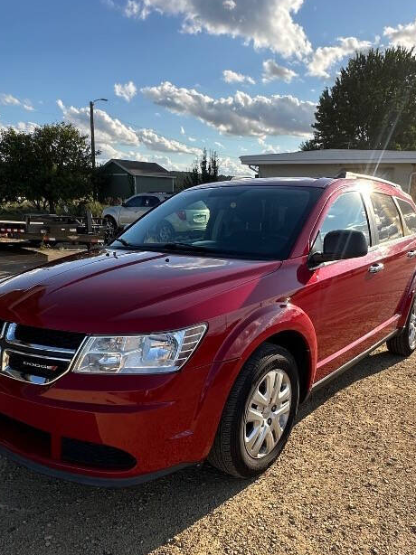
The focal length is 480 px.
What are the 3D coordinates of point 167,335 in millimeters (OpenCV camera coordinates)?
(-187, 277, 2252)

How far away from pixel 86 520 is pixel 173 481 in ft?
1.86

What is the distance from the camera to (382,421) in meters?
3.62

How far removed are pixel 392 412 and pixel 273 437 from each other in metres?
1.44

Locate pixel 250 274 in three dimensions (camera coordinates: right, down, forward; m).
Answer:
(0.24, -0.01, 2.79)

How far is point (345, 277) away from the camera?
11.6ft

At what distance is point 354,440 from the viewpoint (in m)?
3.33

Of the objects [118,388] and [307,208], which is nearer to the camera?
[118,388]

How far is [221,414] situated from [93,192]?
96.2ft

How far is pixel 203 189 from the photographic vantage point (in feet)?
14.5

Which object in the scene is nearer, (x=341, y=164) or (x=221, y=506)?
(x=221, y=506)

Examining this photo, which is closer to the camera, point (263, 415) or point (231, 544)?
point (231, 544)

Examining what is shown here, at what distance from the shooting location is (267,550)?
2.24 meters

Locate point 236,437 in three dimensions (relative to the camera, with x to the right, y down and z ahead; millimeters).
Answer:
(154, 869, 2522)

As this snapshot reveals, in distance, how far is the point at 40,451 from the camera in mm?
2339

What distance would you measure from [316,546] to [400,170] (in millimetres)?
25395

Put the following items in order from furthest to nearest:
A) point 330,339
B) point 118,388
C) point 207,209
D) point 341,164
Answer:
point 341,164
point 207,209
point 330,339
point 118,388

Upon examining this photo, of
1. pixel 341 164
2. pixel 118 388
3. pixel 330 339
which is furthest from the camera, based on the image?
pixel 341 164

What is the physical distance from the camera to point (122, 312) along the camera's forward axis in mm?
2301

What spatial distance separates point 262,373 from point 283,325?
318 millimetres

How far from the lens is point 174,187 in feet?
180

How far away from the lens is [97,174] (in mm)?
31272

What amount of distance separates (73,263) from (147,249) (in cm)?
55
